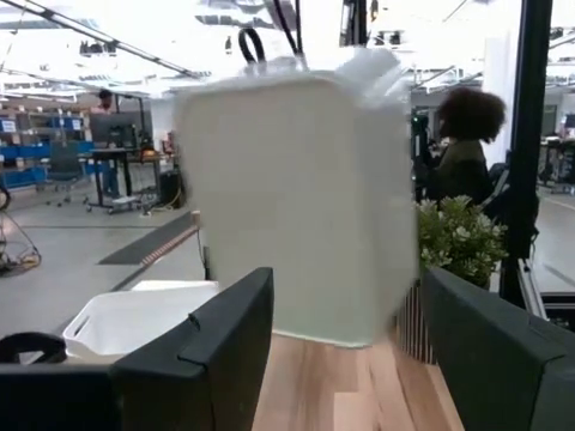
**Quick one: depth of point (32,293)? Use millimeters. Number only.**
2932

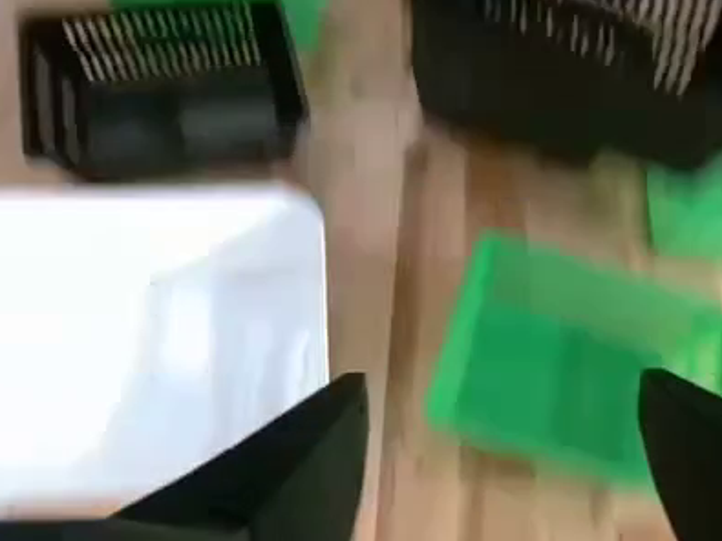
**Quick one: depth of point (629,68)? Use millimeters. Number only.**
311

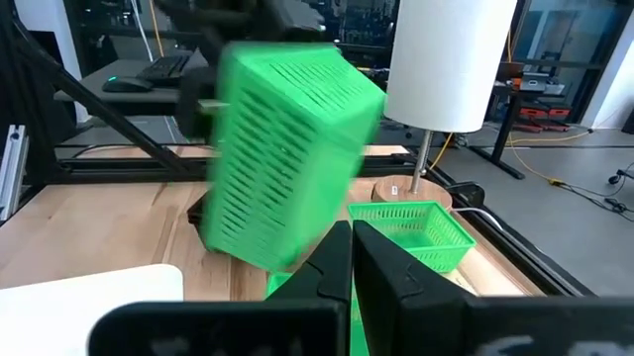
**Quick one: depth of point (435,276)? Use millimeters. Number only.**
67

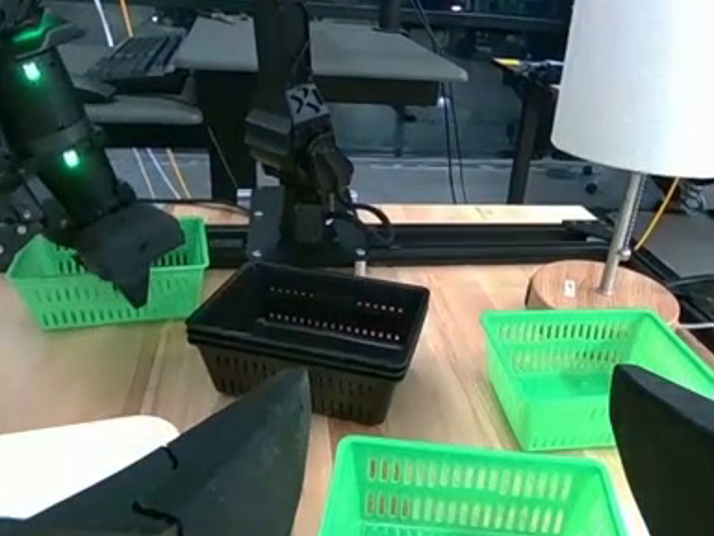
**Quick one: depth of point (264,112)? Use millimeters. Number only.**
572

